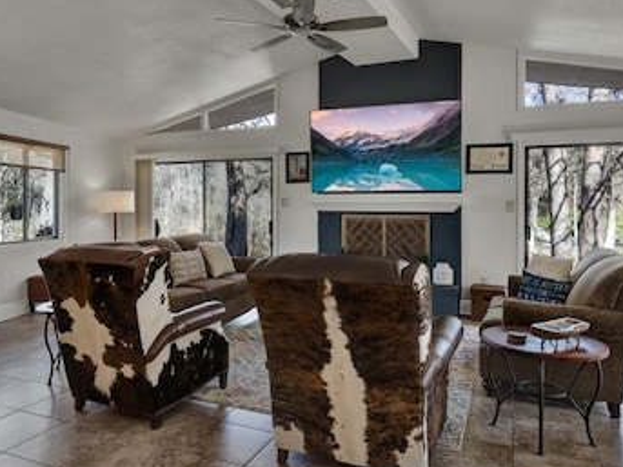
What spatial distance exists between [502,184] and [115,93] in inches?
188

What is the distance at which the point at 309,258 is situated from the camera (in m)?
2.38

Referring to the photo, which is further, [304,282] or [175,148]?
[175,148]

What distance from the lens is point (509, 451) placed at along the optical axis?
2990mm

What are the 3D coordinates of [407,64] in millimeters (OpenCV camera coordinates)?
(1212, -2167, 6489)

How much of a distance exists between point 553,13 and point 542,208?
2.46 meters

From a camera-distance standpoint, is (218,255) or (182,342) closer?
(182,342)

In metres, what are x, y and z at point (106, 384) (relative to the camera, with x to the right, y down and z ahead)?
(-1.33, 0.96, 3.27)

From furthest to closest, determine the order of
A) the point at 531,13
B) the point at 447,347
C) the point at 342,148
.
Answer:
1. the point at 342,148
2. the point at 531,13
3. the point at 447,347

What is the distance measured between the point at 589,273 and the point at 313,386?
2380 mm

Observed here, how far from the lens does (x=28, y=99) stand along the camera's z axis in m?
5.54

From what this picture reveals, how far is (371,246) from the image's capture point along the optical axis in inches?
266

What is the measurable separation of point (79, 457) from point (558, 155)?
5672mm

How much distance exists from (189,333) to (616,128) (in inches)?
196

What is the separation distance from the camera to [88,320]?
311cm

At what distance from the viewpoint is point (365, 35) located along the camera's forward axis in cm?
529

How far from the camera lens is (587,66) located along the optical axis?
580 cm

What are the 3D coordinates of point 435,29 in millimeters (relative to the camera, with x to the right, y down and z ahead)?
(1397, -2335, 5809)

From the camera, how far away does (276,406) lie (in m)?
2.70

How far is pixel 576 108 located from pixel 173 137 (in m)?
5.42

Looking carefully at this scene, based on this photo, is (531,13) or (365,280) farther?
(531,13)

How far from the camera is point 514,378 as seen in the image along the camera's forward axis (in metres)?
3.55

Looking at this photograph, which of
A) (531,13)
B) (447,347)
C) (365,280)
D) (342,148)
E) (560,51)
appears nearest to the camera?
(365,280)
